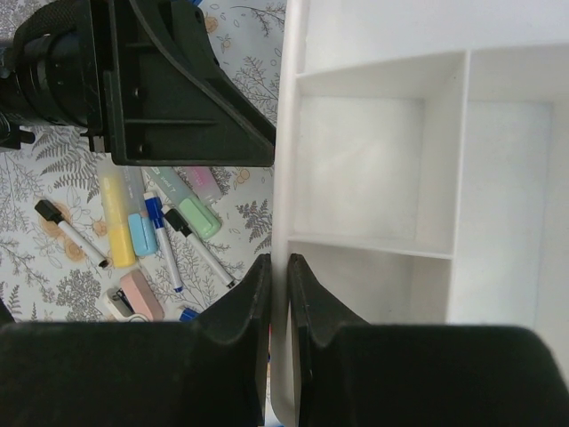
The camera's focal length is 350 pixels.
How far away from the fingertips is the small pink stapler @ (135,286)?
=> 26.8cm
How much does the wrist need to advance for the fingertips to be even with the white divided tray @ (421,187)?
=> 2.6cm
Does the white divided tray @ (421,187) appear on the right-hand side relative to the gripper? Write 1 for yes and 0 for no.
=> 1
